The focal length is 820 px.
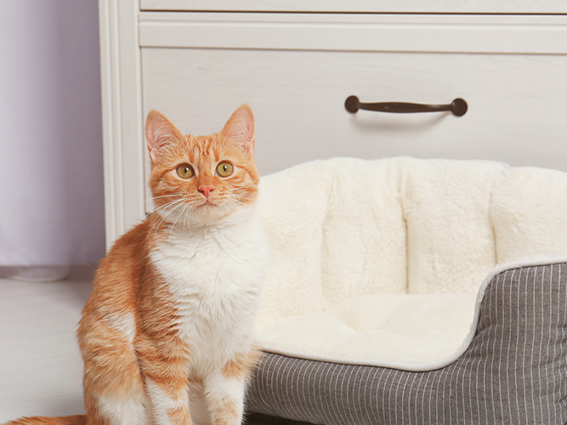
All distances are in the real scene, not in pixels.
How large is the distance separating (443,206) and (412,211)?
5cm

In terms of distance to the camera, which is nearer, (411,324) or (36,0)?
(411,324)

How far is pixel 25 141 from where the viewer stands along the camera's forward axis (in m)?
2.06

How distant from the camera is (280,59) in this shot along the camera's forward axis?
149 centimetres

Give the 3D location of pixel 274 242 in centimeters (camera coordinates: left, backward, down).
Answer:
(1, -133, 5)

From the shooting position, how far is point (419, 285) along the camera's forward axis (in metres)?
1.47

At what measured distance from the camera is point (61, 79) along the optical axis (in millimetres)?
2081

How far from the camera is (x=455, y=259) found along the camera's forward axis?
1.43 meters

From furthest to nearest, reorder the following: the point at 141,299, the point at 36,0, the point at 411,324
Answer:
the point at 36,0, the point at 411,324, the point at 141,299

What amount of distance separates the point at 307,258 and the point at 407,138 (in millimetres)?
293

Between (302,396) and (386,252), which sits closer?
(302,396)

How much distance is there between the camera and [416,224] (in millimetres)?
1452

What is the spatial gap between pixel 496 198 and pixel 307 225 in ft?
1.05

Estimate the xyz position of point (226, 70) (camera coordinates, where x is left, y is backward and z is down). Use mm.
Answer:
(106, -1515, -263)

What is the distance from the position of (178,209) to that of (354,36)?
64cm

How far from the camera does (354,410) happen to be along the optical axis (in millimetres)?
1027

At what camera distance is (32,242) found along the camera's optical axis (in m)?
2.07

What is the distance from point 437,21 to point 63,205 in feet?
3.73

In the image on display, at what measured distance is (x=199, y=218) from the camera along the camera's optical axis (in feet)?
3.08

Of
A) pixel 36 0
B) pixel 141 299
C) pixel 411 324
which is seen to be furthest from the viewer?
pixel 36 0

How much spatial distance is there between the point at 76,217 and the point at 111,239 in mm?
539

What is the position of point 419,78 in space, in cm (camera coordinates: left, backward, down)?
(-24, -144, -23)

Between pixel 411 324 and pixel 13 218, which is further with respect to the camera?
pixel 13 218
